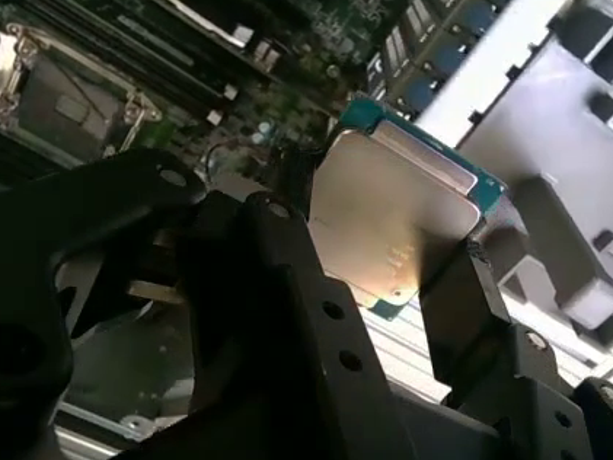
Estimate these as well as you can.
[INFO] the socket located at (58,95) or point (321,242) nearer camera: point (321,242)
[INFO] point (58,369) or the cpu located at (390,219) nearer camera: point (58,369)
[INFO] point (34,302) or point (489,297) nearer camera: point (34,302)
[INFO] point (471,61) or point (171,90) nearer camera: point (471,61)
